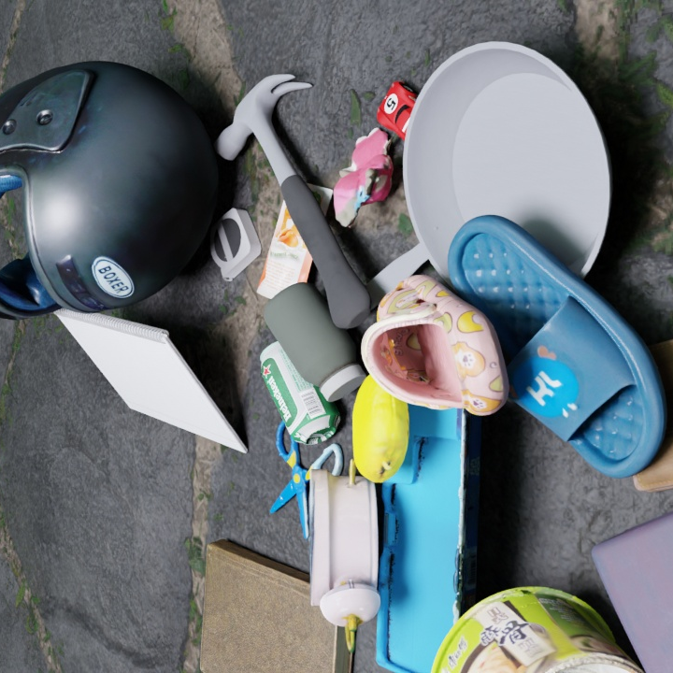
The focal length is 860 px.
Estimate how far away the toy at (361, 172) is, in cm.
77.7
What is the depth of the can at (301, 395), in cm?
84.0
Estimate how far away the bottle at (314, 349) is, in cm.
80.7
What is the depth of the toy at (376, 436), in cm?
70.5
